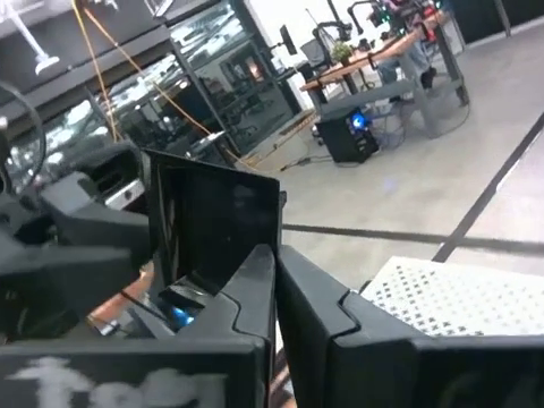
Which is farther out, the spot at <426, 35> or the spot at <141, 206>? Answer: the spot at <426, 35>
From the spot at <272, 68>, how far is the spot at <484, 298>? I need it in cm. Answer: 511cm
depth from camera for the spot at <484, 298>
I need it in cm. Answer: 39cm
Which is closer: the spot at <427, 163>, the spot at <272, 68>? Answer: the spot at <427, 163>
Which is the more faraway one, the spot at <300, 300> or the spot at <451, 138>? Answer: the spot at <451, 138>
